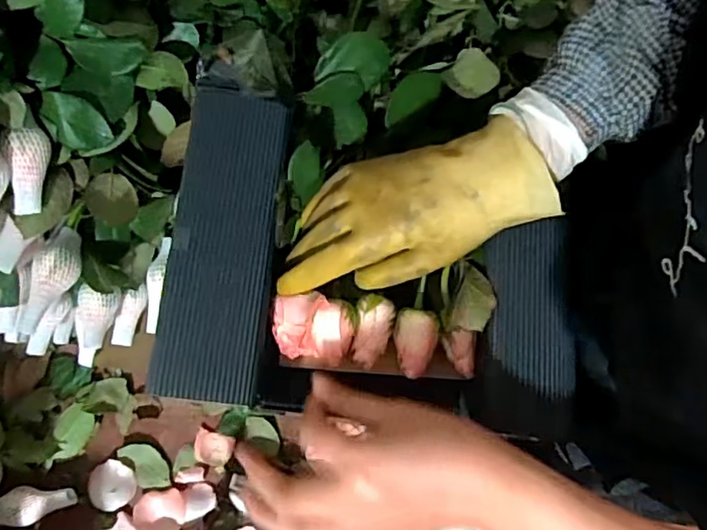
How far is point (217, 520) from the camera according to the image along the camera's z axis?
525 millimetres

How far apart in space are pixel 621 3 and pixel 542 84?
0.206ft

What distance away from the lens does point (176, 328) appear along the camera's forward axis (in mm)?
379

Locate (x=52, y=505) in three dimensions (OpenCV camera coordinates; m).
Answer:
(-0.256, 0.205, 0.496)

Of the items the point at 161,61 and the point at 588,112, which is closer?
the point at 588,112

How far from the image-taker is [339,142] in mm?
468

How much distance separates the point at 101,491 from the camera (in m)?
0.520

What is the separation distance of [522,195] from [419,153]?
0.241 feet

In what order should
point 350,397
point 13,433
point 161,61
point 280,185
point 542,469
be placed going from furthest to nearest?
1. point 13,433
2. point 161,61
3. point 280,185
4. point 350,397
5. point 542,469

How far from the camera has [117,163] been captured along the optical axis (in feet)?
1.484

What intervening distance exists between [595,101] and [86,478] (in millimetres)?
511

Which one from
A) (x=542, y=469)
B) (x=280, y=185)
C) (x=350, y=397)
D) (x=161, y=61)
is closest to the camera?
(x=542, y=469)

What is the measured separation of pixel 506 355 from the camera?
397mm

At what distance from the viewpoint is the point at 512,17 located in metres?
0.519

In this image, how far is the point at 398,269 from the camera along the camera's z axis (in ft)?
1.371

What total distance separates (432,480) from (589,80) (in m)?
0.258

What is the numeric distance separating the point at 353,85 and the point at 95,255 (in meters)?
0.248

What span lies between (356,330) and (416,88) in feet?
0.634

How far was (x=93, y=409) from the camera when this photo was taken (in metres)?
0.534

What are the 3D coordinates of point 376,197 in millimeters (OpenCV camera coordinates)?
(15, -44, 389)

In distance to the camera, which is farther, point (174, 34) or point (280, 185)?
point (174, 34)

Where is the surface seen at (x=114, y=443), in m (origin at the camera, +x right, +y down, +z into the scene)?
(-0.220, 0.164, 0.537)
